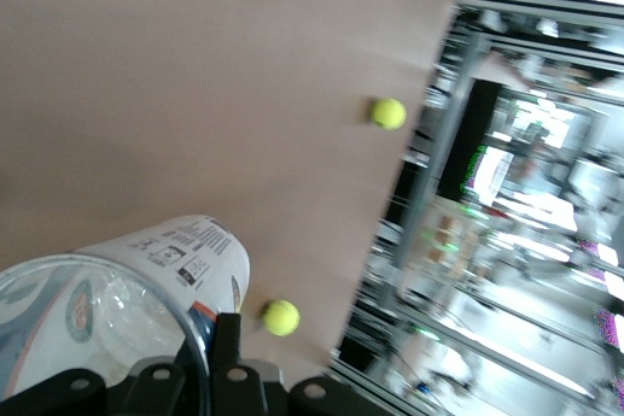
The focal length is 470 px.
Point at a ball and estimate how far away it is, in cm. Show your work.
Position in the image: (281, 315)
Endpoints: (267, 304), (293, 330)
Size in pixels = sqrt((293 - 267)**2 + (330 - 304)**2) = 37 px
Physical size ~ 7.3 cm
Distance = focal length * physical size / size in pixels = 470 * 7.3 / 37 = 92.7 cm
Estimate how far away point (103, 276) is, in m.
0.190
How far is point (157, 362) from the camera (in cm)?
12.7
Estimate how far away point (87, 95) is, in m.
0.422
